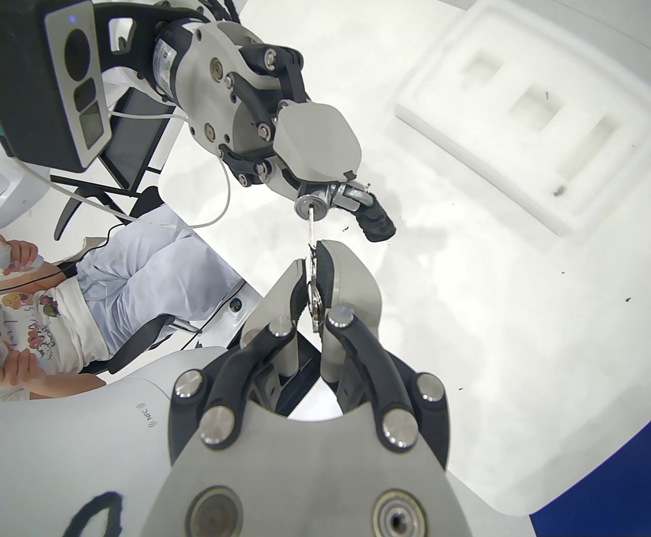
The white foam tray at [529, 117] is more remote from the camera than the surface at [357, 521] by 257 millimeters.
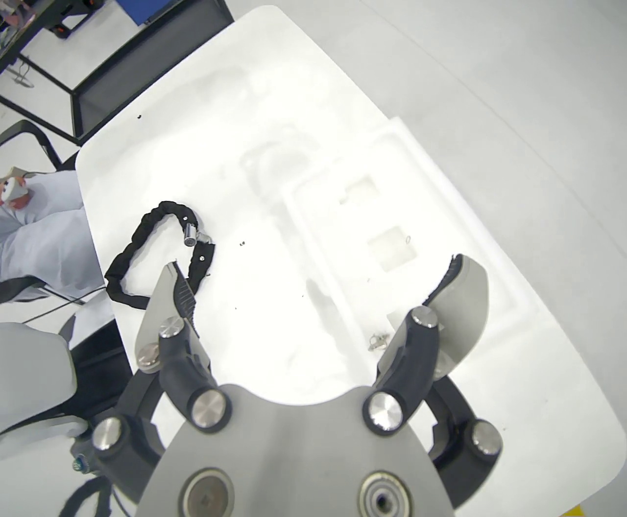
The key at [378, 340] is more remote from the camera than the surface at [499, 450] by 223 millimeters.
